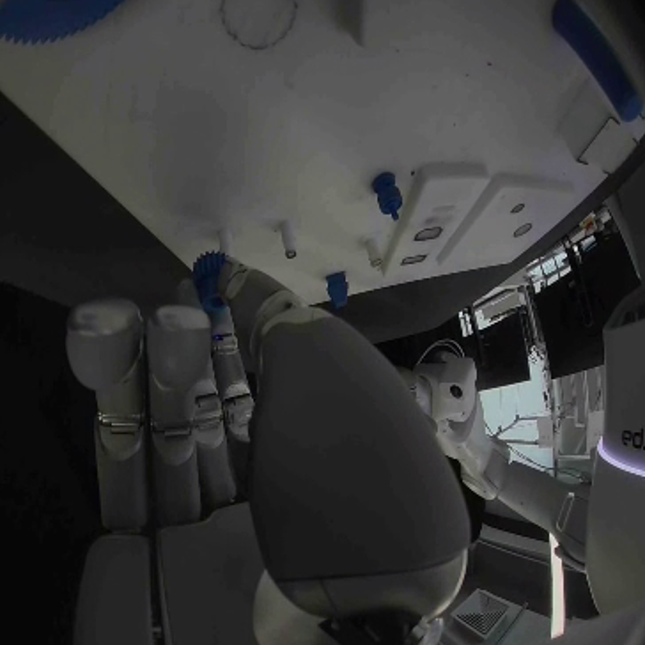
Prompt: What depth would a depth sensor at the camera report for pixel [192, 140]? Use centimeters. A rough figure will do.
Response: Maybe 8 cm.

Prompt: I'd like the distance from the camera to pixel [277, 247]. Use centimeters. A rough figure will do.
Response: Close to 17 cm.

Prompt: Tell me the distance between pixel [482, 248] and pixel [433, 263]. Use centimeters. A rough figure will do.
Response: Close to 6 cm.

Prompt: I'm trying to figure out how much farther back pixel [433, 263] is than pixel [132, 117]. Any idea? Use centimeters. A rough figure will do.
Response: Pixel [433, 263] is farther by 19 cm.

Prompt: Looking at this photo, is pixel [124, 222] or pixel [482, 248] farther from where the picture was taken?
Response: Pixel [482, 248] sits farther back.

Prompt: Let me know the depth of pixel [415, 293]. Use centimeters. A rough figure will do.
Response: Close to 35 cm.

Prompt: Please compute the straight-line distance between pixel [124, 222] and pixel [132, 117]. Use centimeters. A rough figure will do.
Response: 6 cm or so.

